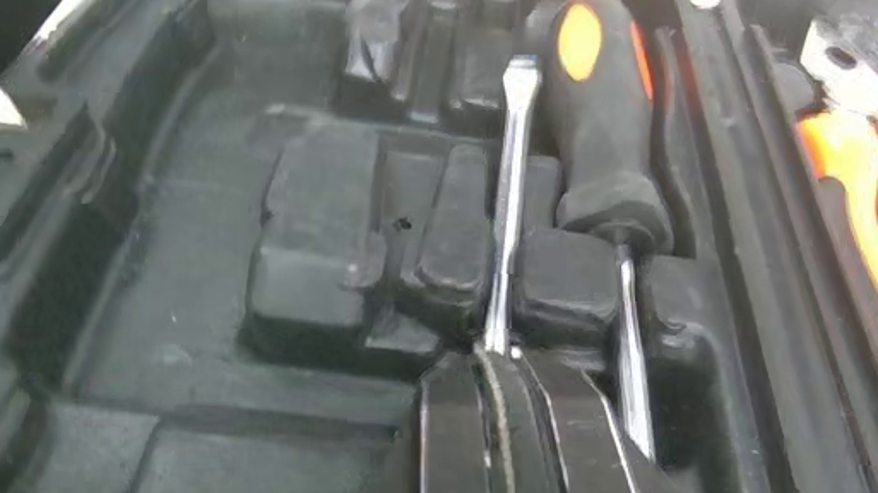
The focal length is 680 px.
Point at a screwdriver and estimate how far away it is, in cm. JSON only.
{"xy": [599, 88], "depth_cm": 15.7}
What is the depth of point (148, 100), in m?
0.150
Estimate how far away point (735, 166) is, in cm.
14.3
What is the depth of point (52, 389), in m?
0.108
